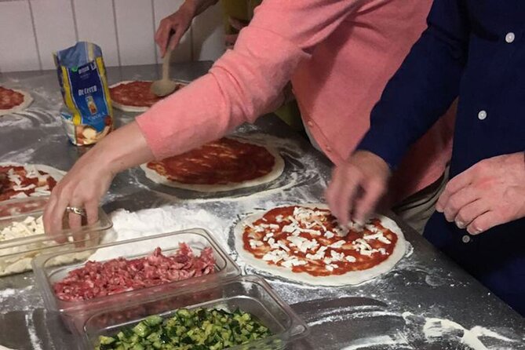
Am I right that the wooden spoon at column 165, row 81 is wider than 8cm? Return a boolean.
False

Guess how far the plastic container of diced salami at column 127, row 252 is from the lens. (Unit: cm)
159.0cm.

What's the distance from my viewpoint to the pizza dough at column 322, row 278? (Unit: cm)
157.4cm.

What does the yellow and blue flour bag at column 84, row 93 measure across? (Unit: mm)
99mm.

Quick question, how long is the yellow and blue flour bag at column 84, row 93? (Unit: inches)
8.5in.

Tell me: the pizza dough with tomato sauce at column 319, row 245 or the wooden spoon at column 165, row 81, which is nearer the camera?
The pizza dough with tomato sauce.

